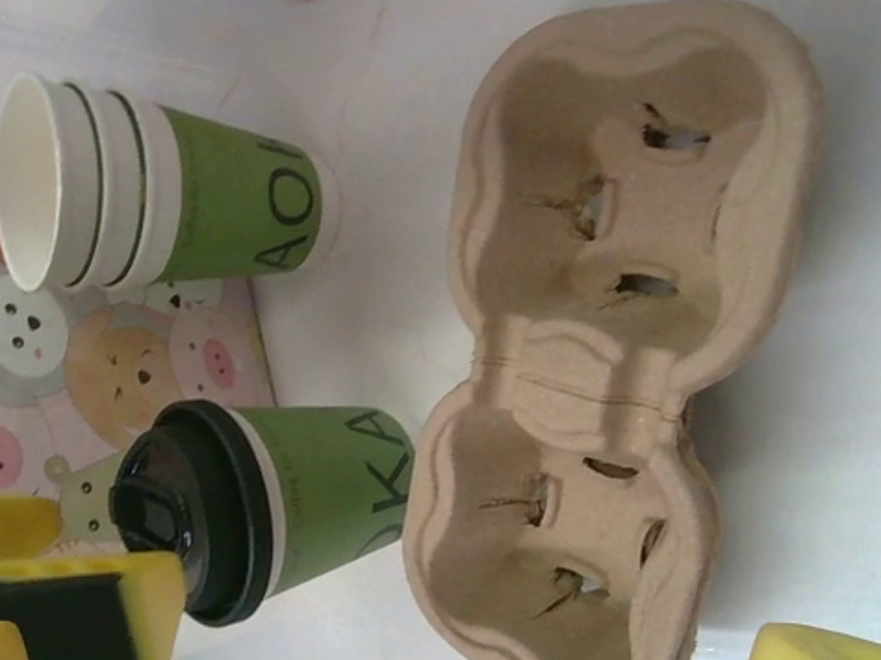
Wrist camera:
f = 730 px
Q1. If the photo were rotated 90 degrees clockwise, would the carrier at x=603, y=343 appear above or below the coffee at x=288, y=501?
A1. Below.

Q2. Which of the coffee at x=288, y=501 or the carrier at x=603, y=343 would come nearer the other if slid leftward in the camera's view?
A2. The carrier.

